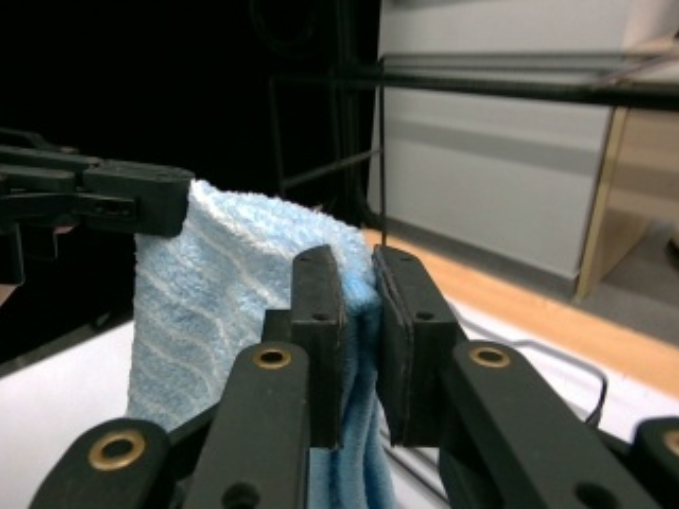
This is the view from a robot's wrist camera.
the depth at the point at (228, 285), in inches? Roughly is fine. 6
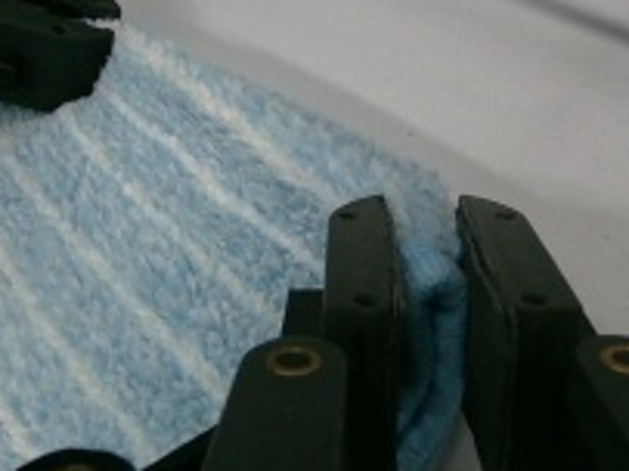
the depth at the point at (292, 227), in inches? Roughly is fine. 4
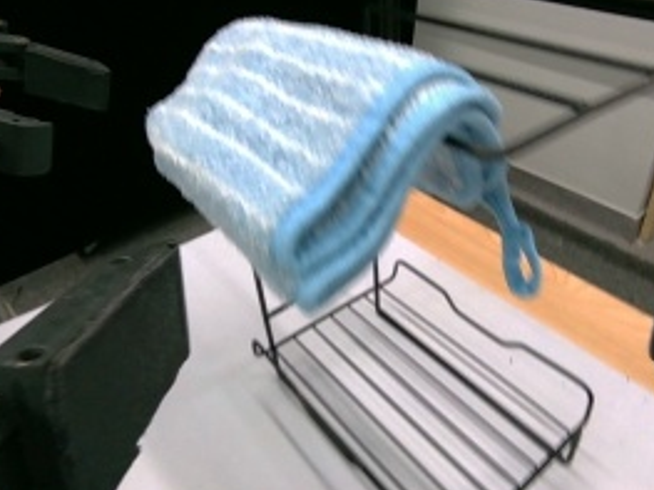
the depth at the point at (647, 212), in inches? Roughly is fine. 55
